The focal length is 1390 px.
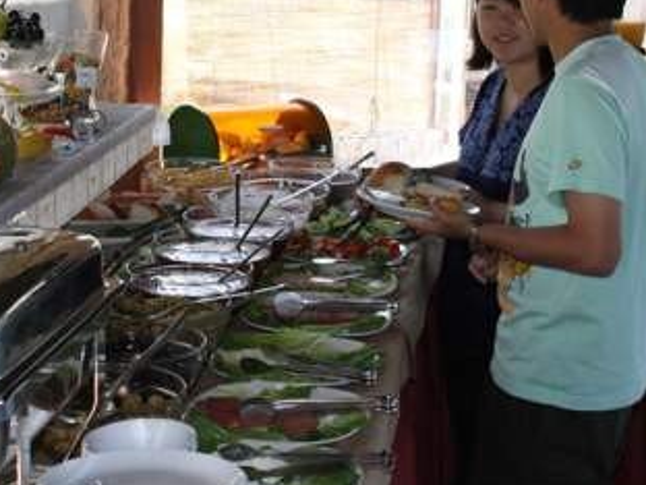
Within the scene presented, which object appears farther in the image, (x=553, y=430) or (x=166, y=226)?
(x=166, y=226)

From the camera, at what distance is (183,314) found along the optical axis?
1.81 m

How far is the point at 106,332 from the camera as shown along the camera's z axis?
5.54 ft

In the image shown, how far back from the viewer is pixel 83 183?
307 cm

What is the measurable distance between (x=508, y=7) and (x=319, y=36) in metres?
1.90

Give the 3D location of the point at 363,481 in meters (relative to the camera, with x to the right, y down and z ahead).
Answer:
(0.04, 0.23, 1.35)

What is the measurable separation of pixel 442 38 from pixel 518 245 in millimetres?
2686

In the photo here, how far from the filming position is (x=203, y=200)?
247 centimetres

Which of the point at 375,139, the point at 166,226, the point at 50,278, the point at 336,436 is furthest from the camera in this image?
the point at 375,139

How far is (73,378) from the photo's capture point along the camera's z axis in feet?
4.20

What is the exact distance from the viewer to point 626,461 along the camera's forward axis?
301cm

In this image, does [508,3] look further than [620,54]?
Yes

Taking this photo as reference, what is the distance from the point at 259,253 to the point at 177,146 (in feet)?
5.08

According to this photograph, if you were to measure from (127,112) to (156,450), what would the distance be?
261cm

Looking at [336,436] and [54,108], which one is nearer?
[336,436]

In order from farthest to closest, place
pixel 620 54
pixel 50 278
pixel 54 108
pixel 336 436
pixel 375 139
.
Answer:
pixel 375 139
pixel 54 108
pixel 620 54
pixel 336 436
pixel 50 278

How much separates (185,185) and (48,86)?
1.61 feet

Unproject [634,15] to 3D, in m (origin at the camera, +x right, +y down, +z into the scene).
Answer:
(1.03, -0.75, 4.64)

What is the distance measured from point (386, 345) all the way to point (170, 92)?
2.56 metres

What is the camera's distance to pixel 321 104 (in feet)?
14.1

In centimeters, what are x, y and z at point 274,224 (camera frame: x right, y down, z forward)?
(-8, -3, 226)

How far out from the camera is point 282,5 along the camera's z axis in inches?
166

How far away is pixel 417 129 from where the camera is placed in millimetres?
4405
